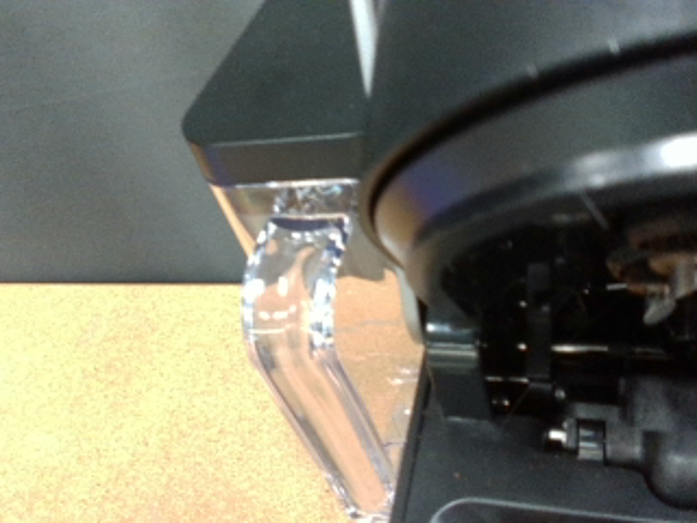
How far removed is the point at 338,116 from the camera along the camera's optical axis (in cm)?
18.1

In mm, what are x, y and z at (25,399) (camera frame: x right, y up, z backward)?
(-283, -118, -569)

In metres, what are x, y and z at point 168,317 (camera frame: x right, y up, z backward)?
(-0.170, -0.050, -0.595)

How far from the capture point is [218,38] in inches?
17.47

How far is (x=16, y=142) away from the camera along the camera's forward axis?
55.6cm

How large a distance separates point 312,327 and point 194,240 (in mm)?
427

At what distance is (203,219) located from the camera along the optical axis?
0.567 m

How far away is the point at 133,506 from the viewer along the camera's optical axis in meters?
0.469

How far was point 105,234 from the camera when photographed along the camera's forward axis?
612 mm

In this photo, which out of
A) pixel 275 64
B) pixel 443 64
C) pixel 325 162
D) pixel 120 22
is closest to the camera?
pixel 443 64

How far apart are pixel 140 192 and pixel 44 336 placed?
0.576 feet

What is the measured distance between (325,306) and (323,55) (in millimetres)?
79

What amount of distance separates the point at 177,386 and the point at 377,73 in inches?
19.32

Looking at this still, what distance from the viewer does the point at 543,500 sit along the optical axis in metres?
0.129

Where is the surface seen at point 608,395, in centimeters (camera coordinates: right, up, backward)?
(4.9, -2.6, -13.1)

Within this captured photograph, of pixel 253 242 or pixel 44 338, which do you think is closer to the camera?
pixel 253 242

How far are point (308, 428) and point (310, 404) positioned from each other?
0.015 m

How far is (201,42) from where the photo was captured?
17.66 inches

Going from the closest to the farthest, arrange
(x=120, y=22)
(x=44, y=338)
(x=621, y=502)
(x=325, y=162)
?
(x=621, y=502)
(x=325, y=162)
(x=120, y=22)
(x=44, y=338)

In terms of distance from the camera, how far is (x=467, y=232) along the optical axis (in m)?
0.072

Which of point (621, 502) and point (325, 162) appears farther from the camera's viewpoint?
point (325, 162)

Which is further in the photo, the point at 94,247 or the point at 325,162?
the point at 94,247

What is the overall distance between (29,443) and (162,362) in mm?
117
